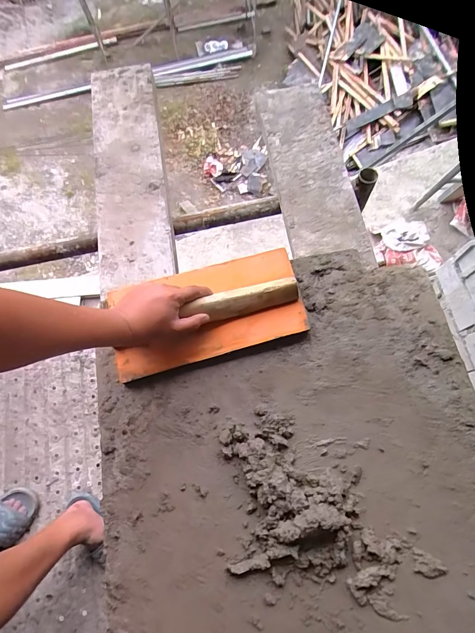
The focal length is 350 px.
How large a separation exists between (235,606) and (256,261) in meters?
0.52

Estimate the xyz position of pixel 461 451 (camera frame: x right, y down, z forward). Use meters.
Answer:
(0.344, 0.208, 0.540)

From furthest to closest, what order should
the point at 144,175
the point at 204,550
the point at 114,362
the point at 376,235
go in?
the point at 376,235 → the point at 144,175 → the point at 114,362 → the point at 204,550

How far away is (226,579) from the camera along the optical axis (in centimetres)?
49.7

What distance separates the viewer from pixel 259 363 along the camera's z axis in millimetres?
593

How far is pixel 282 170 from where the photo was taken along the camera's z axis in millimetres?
752

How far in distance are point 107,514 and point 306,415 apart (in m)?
0.34

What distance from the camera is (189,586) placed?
19.48 inches

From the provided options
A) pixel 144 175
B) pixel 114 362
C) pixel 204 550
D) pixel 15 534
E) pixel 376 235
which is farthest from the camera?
pixel 376 235

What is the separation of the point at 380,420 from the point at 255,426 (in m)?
0.20

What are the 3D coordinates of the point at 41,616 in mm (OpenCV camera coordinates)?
(-506, 775, 905)

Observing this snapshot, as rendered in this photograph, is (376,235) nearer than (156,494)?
No

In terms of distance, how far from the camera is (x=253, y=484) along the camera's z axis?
519 mm

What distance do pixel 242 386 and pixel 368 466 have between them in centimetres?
22.8

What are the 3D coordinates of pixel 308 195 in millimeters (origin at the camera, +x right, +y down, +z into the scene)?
(147, -249, 721)

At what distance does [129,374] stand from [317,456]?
0.33 meters

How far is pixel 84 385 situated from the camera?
1.09 metres

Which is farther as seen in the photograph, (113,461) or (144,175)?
(144,175)

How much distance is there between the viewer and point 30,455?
1.03 m

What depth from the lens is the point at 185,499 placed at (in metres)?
0.53

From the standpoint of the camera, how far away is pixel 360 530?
1.675ft

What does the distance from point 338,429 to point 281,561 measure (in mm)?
203

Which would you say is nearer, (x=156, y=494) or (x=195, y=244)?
(x=156, y=494)
